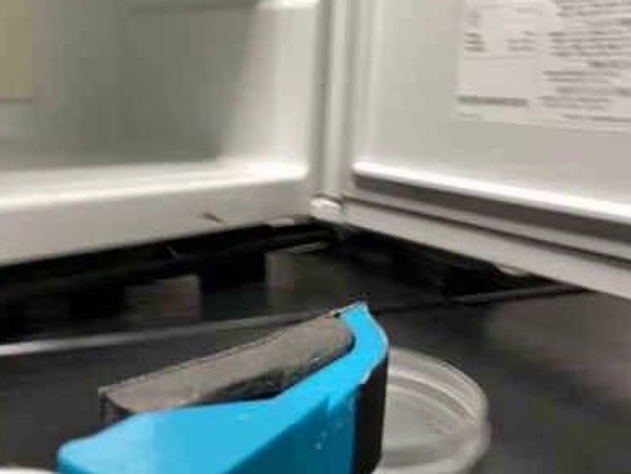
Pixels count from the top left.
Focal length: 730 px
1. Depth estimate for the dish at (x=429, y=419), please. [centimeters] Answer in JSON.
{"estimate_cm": 32}
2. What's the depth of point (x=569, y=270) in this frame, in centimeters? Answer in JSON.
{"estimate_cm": 41}
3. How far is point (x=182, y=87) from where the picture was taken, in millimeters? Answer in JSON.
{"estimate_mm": 668}
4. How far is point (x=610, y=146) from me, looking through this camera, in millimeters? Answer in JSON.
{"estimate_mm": 388}
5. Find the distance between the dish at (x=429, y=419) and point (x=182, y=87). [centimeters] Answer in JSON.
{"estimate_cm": 44}
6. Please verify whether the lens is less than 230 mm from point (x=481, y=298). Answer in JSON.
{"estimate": false}
